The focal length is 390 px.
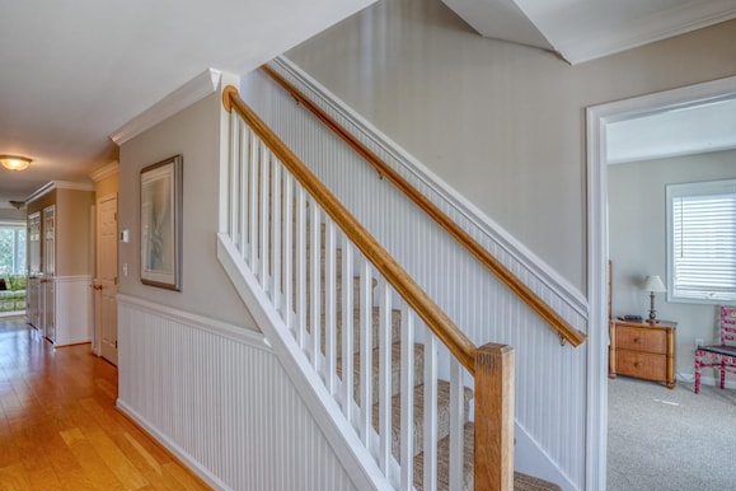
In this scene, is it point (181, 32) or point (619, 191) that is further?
point (619, 191)

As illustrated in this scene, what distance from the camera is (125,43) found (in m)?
1.87

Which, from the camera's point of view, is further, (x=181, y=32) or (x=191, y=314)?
(x=191, y=314)

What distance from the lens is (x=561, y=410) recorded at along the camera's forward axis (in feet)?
6.15

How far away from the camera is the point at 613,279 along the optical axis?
464cm

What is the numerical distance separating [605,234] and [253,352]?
172cm

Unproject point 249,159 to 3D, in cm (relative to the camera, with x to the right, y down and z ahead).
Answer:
(-64, -47, 214)

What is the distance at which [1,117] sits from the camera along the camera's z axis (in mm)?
2811

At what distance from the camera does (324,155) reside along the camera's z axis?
292 centimetres

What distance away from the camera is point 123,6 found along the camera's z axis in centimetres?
158

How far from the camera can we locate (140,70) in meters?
2.15

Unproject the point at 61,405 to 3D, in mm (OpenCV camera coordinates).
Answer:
(-2621, 1365, 3330)

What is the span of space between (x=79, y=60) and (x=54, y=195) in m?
4.61

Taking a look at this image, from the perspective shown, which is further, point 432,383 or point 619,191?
point 619,191

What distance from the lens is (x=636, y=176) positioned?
179 inches

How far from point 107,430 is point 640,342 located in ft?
16.1

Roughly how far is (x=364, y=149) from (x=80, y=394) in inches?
137

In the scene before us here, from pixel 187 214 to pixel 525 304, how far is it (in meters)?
1.99

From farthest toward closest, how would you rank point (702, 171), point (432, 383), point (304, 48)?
point (702, 171) > point (304, 48) > point (432, 383)

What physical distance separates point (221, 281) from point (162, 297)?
0.86m

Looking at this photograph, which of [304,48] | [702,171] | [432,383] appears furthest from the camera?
[702,171]

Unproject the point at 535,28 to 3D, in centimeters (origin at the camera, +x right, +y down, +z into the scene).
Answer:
(75, -97, 177)

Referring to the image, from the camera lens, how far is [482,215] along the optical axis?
2.12m
